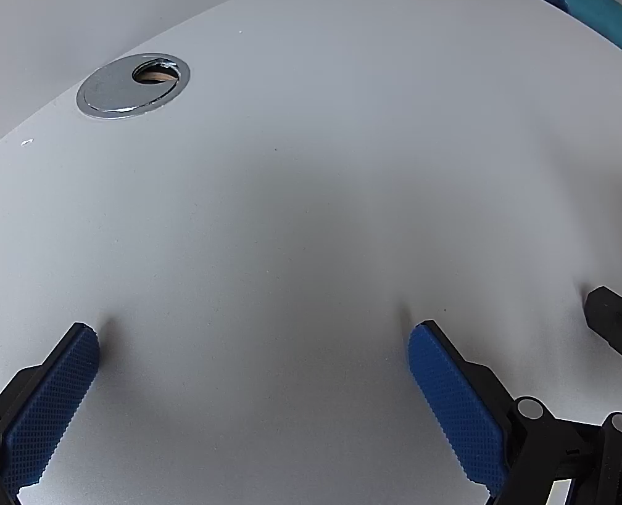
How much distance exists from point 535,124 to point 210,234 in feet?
0.69

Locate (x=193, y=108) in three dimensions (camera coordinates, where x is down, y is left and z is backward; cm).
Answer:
(-7.3, 5.8, -17.6)

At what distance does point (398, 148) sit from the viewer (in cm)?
17.5

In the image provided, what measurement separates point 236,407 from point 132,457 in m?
0.04

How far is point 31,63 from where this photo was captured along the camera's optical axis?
0.484 ft

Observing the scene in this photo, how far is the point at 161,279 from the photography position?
126mm

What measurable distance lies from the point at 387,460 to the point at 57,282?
0.13 meters

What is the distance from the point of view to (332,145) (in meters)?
0.17

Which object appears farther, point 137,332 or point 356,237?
point 356,237

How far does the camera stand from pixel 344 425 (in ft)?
0.35

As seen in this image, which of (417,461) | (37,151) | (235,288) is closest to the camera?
(417,461)

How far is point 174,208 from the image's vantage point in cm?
14.3

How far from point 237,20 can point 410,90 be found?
0.442ft

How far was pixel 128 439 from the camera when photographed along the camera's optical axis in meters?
0.10

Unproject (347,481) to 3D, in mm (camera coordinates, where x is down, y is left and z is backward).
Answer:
(68, -13, -98)

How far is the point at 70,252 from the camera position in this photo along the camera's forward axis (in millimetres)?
126

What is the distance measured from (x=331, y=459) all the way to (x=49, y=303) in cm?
11.0

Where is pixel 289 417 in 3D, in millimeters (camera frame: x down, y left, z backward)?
(50, 5, -107)

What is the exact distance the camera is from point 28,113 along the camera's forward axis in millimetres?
163

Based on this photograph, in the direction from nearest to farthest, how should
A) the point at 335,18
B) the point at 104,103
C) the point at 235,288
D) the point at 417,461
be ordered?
the point at 417,461 → the point at 235,288 → the point at 104,103 → the point at 335,18

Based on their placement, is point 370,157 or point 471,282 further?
point 370,157

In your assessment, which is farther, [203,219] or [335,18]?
[335,18]

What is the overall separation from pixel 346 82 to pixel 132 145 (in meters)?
0.12
